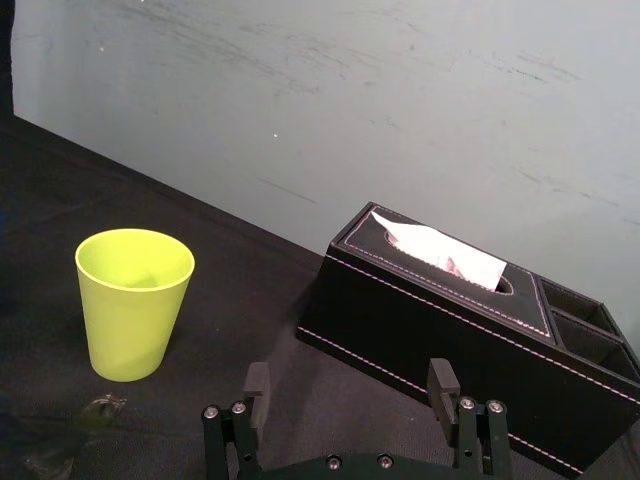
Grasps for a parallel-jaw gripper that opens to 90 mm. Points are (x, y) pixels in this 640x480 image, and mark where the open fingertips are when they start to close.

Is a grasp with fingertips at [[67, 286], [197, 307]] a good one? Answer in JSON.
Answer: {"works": true}

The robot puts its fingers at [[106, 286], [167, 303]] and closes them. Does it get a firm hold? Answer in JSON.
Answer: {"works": false, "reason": "too_narrow"}

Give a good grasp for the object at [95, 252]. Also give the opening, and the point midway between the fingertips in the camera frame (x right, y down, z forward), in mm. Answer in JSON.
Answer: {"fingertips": [[52, 294], [204, 300]], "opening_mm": 85, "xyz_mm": [-116, 31, 240]}

